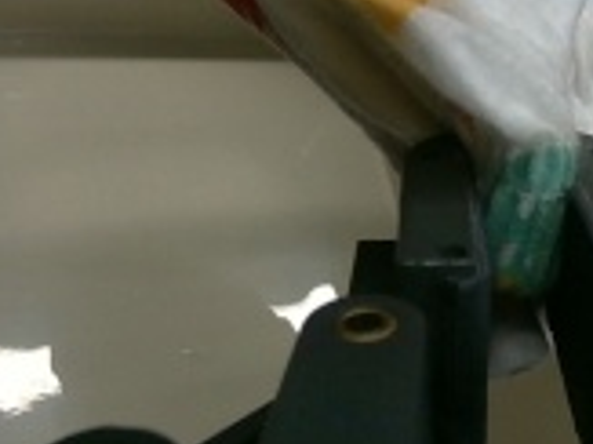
I need to know: is the point at (147, 125) nearer the camera than the cloth at (511, 34) is? Yes or no? -> No
Camera-wise, the point at (525, 165) or the point at (183, 136), which is closer? -> The point at (525, 165)
I'd like the distance from the camera to the point at (143, 318). Give it in mm. -> 267 millimeters
